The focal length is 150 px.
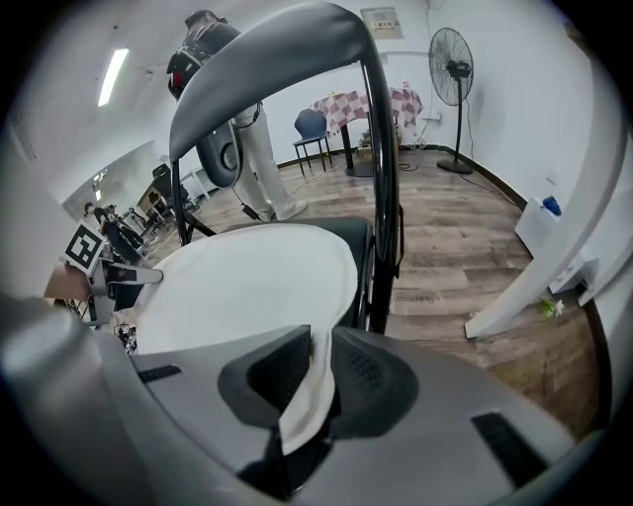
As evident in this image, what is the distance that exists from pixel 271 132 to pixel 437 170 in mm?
2540

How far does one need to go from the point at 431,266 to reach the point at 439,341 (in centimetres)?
31.0

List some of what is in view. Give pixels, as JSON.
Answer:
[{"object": "fan", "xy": [450, 63]}, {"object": "cushion", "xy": [247, 282]}, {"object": "fabric", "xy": [308, 396]}]

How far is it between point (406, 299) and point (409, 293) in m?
0.034

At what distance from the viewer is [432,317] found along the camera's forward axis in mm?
420

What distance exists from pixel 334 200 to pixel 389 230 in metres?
1.067

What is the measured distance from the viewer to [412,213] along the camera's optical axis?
0.801 metres

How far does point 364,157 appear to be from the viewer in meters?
1.715

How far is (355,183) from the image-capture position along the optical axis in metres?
1.268

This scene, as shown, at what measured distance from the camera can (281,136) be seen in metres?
2.127

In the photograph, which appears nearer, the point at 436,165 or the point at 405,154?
the point at 436,165

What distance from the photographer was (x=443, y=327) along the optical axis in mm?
385

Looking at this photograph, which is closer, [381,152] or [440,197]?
[381,152]

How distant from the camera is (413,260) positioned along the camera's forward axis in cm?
59.4

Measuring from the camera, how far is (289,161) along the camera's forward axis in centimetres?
245.9

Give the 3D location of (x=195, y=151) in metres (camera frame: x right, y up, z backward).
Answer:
(-2.846, 2.353, -2.443)

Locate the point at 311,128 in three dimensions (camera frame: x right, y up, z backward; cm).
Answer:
(-10.4, 160.0, -158.5)

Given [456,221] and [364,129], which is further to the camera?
[364,129]
